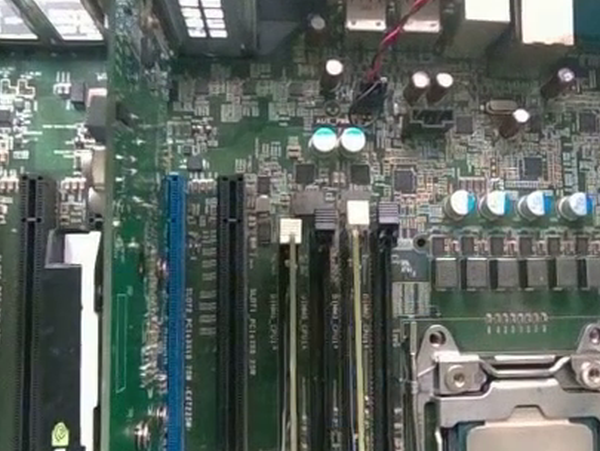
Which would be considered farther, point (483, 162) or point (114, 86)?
point (483, 162)

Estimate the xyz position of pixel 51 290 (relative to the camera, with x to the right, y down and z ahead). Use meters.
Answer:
(-0.051, 0.013, 0.123)

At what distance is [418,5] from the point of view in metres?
0.17

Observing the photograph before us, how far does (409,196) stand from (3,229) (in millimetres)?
133

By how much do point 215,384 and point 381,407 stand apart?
0.05 meters

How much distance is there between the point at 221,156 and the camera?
0.20m

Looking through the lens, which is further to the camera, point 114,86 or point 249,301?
point 249,301

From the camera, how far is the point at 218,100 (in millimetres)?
201

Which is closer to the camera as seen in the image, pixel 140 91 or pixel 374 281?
pixel 140 91

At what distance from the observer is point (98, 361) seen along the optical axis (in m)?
0.12

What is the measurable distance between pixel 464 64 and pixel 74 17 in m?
0.13

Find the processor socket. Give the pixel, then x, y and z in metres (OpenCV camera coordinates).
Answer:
(526, 435), at (0.074, 0.068, 0.184)

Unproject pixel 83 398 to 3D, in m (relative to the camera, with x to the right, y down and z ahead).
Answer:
(-0.044, 0.035, 0.120)

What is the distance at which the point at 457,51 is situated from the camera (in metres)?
0.20

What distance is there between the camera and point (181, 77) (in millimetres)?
201

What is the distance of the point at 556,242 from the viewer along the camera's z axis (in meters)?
0.20

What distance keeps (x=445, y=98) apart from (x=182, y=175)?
9.3 cm

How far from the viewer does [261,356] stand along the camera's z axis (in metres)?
0.19
